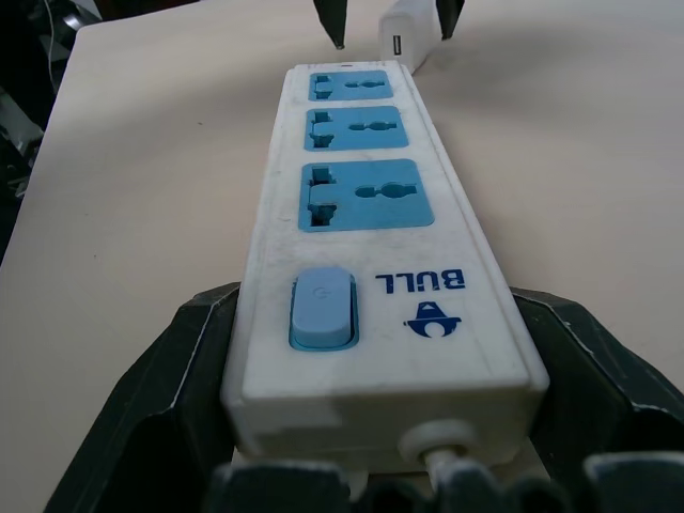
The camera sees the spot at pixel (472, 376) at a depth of 6.6 cm.
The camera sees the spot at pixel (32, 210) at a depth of 18.3 cm.
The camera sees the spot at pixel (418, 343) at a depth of 7.0 cm.
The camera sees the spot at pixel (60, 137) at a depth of 23.5 cm.
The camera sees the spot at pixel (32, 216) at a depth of 17.9 cm.
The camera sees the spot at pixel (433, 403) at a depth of 6.6 cm.
